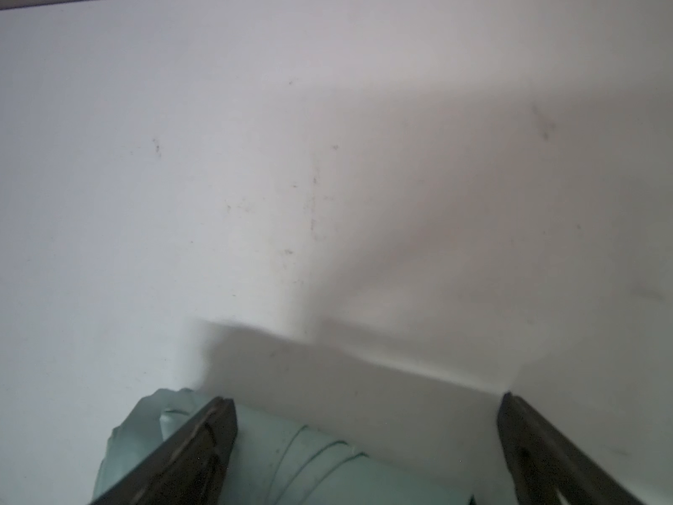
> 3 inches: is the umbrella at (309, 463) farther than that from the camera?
yes
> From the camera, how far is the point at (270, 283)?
0.126 meters
